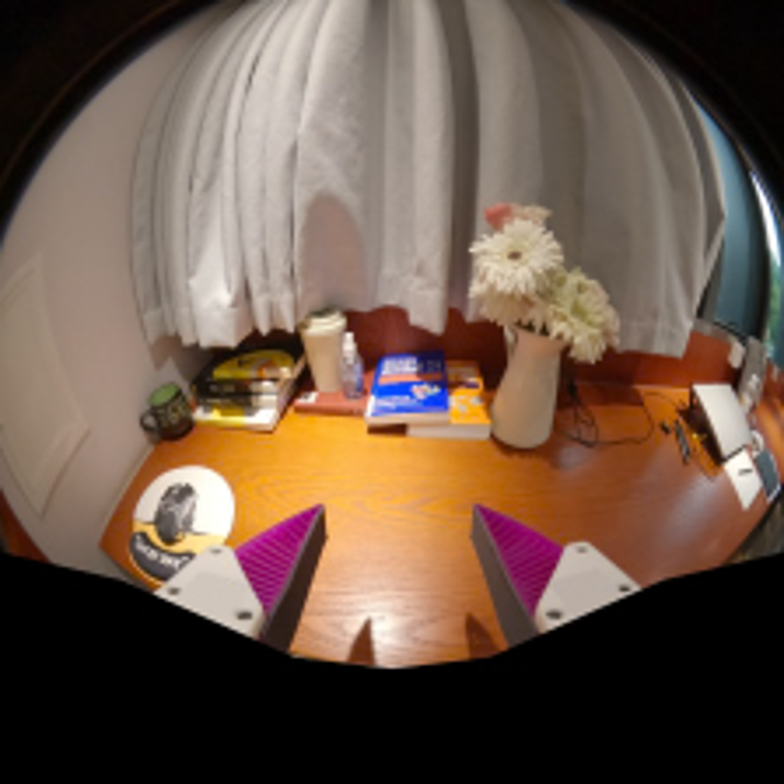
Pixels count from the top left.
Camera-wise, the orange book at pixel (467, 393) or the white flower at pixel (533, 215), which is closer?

The white flower

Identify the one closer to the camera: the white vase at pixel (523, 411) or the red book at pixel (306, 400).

The white vase

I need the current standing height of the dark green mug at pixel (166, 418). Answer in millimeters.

100 millimeters

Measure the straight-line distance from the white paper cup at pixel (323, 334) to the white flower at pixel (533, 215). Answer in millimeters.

403 millimeters

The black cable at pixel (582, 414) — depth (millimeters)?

575 millimeters

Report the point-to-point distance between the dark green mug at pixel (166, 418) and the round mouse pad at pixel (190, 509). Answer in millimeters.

219 millimeters

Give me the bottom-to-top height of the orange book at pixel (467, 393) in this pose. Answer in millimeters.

44 millimeters

